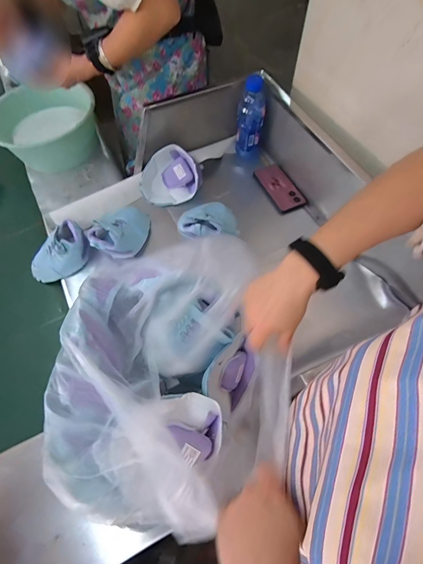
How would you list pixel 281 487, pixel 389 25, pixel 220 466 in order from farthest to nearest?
pixel 389 25
pixel 220 466
pixel 281 487

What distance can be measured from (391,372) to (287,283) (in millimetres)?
168

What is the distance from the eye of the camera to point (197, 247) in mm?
408

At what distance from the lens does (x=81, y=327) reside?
0.420m

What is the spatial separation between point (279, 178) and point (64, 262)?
1.978 ft

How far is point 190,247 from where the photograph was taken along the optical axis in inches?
16.04

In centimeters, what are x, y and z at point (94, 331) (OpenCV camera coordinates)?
(-17.3, 7.3, 43.0)

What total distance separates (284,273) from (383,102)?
44.5 centimetres

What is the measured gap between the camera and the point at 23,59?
0.676 m

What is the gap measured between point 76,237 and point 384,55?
0.716 meters

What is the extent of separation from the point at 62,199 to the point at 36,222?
0.319 feet

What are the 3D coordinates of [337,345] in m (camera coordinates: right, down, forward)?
(0.259, 0.131, 0.601)

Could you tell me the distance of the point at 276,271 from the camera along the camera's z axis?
363 millimetres

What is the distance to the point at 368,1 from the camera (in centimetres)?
48.7

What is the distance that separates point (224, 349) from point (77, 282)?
17.16 inches

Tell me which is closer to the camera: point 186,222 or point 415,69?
point 415,69

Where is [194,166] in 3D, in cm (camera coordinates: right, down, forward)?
(-4.5, -30.1, 76.2)

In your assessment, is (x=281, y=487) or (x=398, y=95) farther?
(x=398, y=95)

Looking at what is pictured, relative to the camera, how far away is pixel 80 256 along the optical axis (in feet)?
2.311

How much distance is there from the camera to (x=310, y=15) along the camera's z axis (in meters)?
0.606

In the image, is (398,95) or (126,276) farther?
(398,95)

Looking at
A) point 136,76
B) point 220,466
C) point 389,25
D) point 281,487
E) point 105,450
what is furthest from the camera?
point 136,76

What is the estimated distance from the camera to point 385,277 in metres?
0.636
